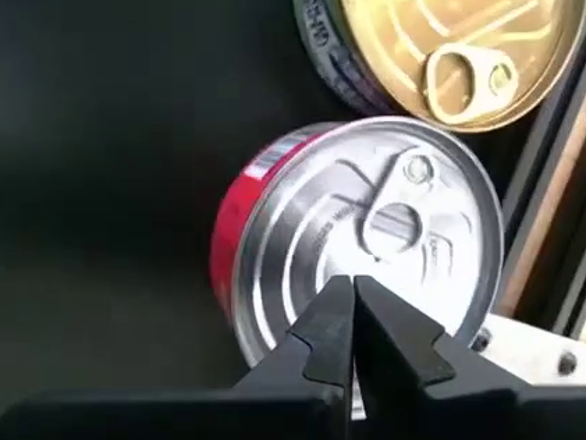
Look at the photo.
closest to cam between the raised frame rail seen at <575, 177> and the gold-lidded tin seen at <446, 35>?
The gold-lidded tin
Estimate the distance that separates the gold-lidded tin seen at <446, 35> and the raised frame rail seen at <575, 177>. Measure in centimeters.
11cm
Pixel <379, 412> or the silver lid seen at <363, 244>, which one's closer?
Pixel <379, 412>
